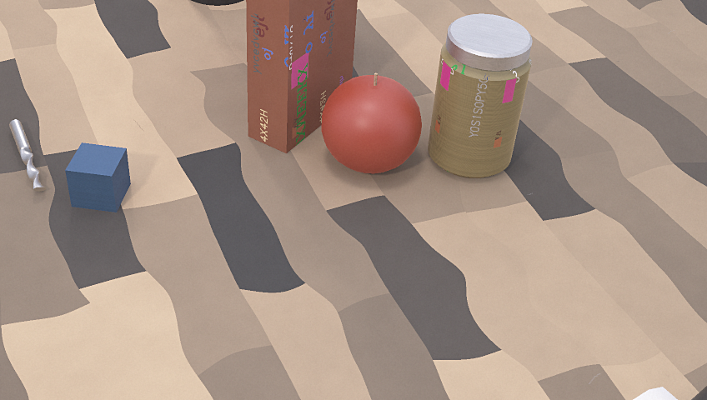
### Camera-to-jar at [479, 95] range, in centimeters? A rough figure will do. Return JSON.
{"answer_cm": 70}

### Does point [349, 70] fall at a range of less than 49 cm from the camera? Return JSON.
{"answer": false}

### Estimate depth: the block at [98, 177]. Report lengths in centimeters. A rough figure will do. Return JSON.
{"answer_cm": 68}

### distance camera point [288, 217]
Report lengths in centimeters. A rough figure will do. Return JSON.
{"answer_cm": 71}

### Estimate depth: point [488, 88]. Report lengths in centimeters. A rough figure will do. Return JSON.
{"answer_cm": 69}

